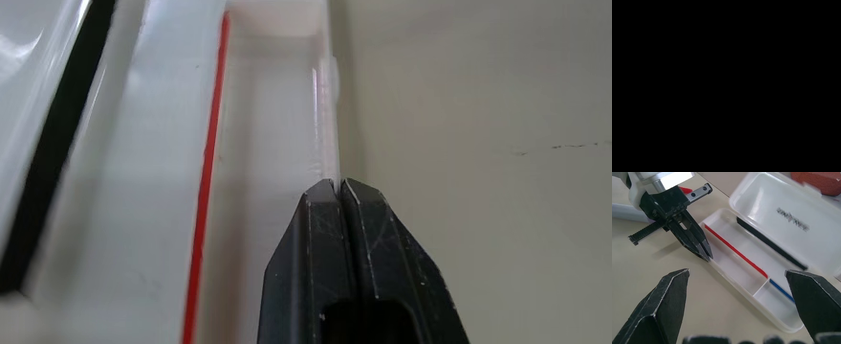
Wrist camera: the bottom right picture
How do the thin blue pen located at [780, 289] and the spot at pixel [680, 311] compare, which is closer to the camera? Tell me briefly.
The spot at pixel [680, 311] is the nearer one.
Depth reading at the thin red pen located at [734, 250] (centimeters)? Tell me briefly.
Approximately 22.4 cm.
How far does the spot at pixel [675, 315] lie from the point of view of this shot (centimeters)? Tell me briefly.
It's about 7.4 cm away.
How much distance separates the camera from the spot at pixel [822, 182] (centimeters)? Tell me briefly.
Roughly 33.2 cm.
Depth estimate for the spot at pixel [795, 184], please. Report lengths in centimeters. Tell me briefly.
Around 22.5 cm.
